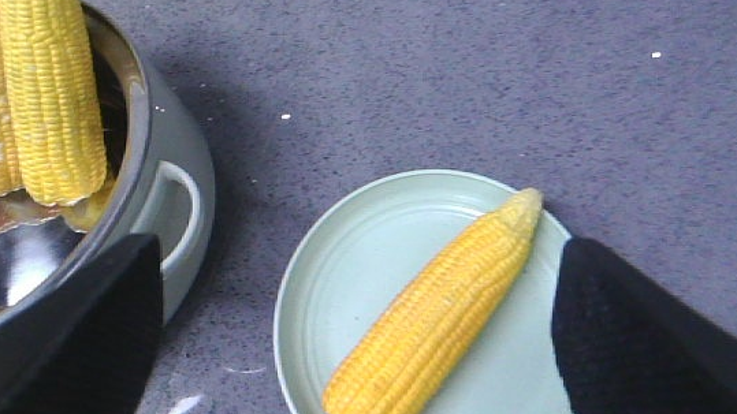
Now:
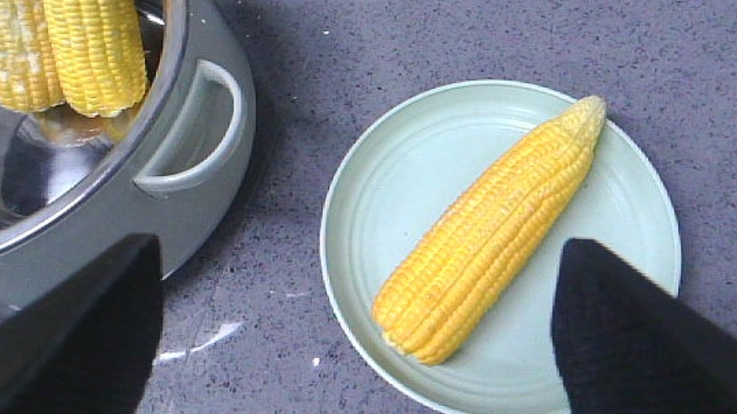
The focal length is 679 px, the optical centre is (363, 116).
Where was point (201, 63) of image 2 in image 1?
[162, 164]
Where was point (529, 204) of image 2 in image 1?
[470, 295]
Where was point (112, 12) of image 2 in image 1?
[73, 111]
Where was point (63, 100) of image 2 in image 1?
[23, 188]
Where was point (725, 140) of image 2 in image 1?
[652, 227]
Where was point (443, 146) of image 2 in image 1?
[393, 232]
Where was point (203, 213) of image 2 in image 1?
hidden
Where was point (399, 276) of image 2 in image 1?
[348, 366]
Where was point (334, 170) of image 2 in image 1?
[289, 256]
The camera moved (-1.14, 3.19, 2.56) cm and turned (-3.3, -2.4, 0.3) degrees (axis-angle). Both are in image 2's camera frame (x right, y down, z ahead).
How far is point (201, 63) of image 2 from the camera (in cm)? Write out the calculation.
Same point in image 1: (162, 164)
Lens distortion: small
Without the rotation = (162, 164) rotated by (3.3, 2.4, -0.3) degrees = (193, 125)
Shift in y = 125 - 63 = 62 px
Pixels from centre = 125 - 116 = 9 px
Depth = (focal length · move down - pixels from centre · move ahead) / shift = (679 · 3.19 - 9 · 2.56) / 62 = (2166.01 - 23.04) / 62 = 2142.97 / 62 = 34.6 cm
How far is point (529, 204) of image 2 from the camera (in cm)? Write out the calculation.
Same point in image 1: (470, 295)
Lens distortion: small
Without the rotation = (470, 295) rotated by (3.3, 2.4, -0.3) degrees = (499, 254)
Shift in y = 254 - 204 = 50 px
Pixels from centre = 254 - 116 = 138 px
Depth = (focal length · move down - pixels from centre · move ahead) / shift = (679 · 3.19 - 138 · 2.56) / 50 = (2166.01 - 353.28) / 50 = 1812.73 / 50 = 36.3 cm
